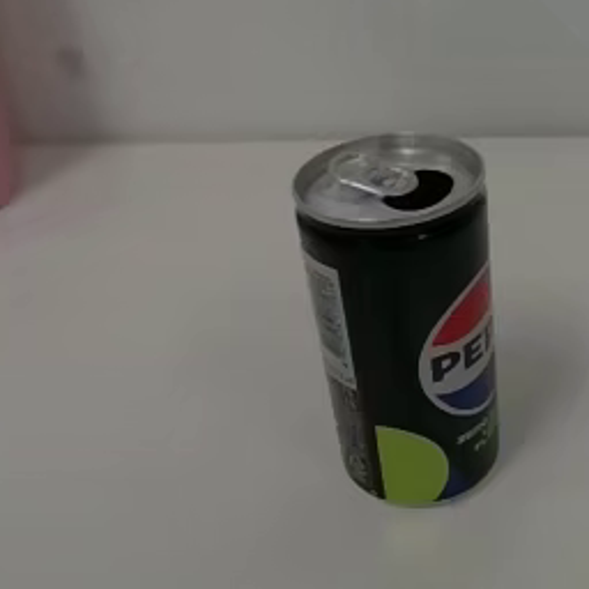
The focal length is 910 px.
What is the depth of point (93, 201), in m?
0.484
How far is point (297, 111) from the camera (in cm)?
51.7
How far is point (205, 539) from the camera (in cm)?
28.2
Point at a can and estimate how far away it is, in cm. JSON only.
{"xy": [401, 318], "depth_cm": 24.1}
